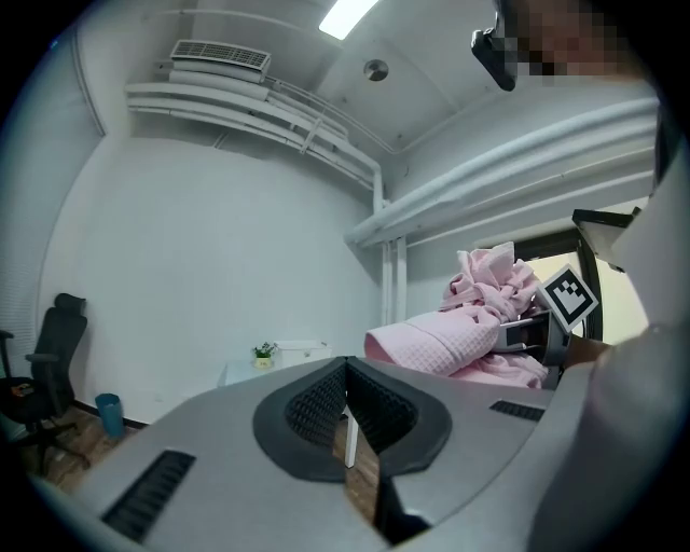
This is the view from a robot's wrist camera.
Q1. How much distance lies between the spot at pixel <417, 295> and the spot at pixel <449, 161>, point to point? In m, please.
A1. 1.33m

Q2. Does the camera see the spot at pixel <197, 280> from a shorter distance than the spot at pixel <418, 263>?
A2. yes

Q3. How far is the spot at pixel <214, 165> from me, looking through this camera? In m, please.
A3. 1.16m

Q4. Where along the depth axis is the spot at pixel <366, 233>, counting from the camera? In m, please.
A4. 1.46m

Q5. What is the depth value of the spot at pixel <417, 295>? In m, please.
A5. 1.44m

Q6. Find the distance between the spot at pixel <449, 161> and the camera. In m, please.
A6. 1.20m

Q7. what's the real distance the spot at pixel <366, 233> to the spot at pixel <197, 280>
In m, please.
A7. 1.47m

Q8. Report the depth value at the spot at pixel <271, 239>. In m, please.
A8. 1.41m

